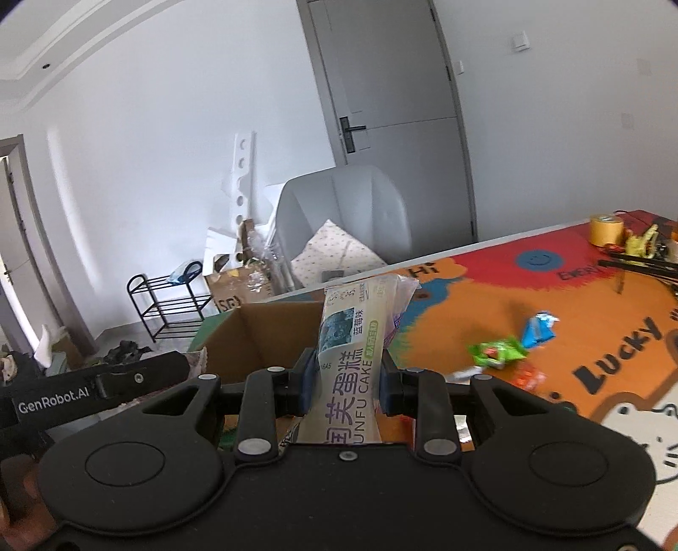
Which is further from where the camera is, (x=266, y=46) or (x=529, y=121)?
(x=266, y=46)

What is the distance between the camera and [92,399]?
0.279ft

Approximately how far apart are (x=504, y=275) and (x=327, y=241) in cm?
69.0

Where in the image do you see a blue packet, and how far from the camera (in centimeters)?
[538, 328], 29.9 centimeters

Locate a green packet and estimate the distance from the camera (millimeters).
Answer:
(498, 351), 288 millimeters

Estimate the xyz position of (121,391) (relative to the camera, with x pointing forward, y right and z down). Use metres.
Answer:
(0.096, -0.090, 0.044)

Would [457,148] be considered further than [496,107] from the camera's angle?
Yes

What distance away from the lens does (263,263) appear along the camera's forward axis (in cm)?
170.1

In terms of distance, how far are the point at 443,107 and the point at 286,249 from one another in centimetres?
140.3

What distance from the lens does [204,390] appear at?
0.08 m

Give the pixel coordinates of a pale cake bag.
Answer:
[351, 334]

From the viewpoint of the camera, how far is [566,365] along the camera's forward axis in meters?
0.27

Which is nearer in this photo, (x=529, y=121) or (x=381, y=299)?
(x=381, y=299)

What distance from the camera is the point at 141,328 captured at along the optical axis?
6.786ft

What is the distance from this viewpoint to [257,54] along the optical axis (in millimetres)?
1471

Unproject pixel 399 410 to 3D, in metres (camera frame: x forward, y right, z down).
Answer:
(0.093, 0.016, 0.041)

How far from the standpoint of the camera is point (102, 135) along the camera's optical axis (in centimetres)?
151.9

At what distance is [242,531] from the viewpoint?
3.4 centimetres

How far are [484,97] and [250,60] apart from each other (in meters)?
1.35

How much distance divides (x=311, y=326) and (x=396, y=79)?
181.8cm

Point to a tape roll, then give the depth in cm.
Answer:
(605,228), 43.7 cm
